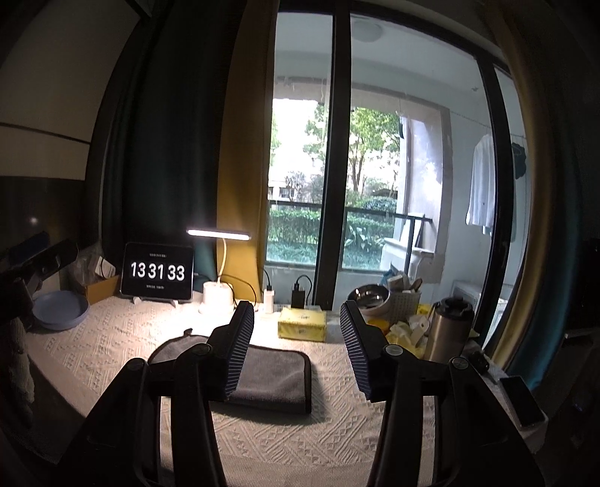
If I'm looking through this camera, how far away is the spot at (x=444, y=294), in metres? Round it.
2.11

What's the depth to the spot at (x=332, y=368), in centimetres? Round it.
43

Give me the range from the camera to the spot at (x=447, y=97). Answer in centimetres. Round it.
166

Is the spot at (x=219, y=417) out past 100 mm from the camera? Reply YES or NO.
YES

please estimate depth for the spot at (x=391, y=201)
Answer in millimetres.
2384

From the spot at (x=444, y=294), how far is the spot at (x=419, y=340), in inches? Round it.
86

